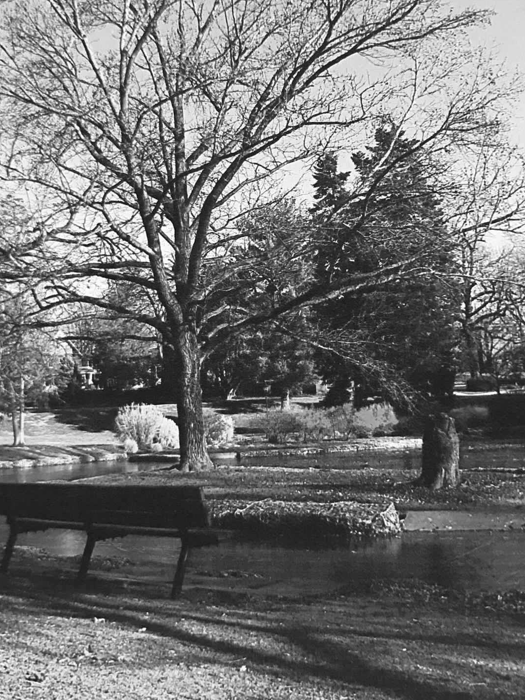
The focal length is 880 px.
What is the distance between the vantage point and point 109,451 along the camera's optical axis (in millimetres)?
37261

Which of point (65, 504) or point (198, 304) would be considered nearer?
point (65, 504)

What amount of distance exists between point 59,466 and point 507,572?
25028 millimetres

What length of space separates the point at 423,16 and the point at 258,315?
24.0ft

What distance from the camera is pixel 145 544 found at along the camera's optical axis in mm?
12428

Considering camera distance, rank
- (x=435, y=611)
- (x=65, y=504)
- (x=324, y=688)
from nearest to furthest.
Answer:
(x=324, y=688) → (x=435, y=611) → (x=65, y=504)

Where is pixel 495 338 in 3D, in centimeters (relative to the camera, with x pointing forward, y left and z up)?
(3380, -897, 46)

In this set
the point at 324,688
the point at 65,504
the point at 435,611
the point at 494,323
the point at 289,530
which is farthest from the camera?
the point at 494,323

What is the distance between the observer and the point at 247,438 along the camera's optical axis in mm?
39906

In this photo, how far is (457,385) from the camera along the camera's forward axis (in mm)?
70656

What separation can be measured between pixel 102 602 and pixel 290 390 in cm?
4954

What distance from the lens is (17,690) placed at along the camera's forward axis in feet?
15.9

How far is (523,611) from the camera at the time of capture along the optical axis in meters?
6.84

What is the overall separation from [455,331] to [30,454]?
17803 mm

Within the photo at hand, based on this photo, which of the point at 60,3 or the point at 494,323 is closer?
the point at 60,3

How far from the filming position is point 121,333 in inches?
878

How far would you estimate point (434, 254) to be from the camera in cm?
1892

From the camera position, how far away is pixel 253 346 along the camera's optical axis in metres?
26.2

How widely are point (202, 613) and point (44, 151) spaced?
12260mm

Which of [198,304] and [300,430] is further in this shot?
[300,430]

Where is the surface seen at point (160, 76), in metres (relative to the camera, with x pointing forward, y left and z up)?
(19.01, 2.22, 5.96)

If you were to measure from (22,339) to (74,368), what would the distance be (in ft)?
57.4

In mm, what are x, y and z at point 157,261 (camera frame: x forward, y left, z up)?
(19186, 2278, 1923)
